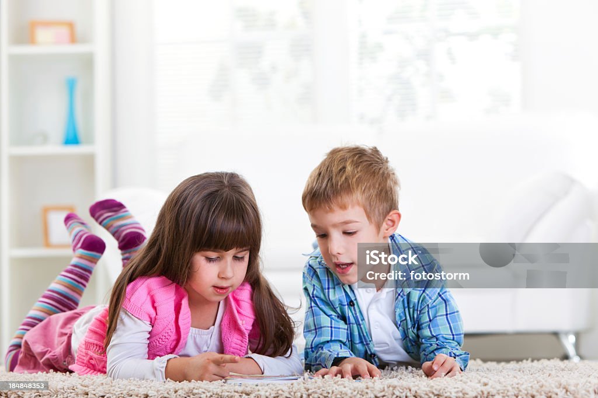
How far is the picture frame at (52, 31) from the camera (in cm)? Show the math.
Edge pixels: (29, 32), (74, 32)
Actual span ≈ 18.1 cm
Span in pixels = 74 - 29 = 45 px
Focal length ≈ 1400 px
Distance from the camera = focal length × actual span / span in pixels = 1400 × 18.1 / 45 = 563.1 cm
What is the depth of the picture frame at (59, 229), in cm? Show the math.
Edge pixels: (59, 205), (59, 248)
Actual span ≈ 17.0 cm
Span in pixels = 248 - 205 = 43 px
Distance from the camera = focal length × actual span / span in pixels = 1400 × 17.0 / 43 = 553.5 cm
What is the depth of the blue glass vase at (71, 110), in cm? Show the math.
Edge pixels: (71, 76), (71, 145)
Actual span ≈ 27.4 cm
Span in pixels = 145 - 76 = 69 px
Distance from the camera = focal length × actual span / span in pixels = 1400 × 27.4 / 69 = 555.9 cm
